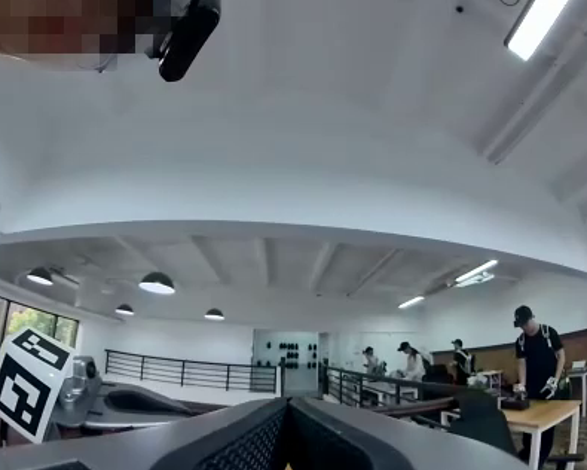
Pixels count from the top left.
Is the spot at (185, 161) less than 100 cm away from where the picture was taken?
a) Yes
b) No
b
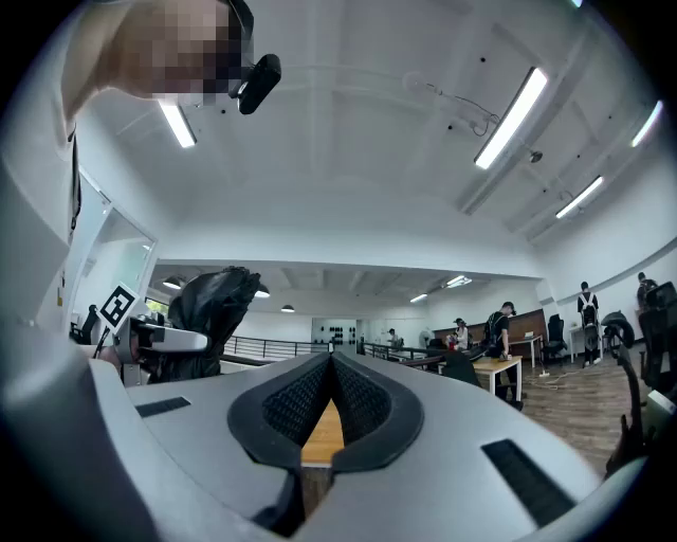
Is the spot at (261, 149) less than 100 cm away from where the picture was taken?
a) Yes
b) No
b
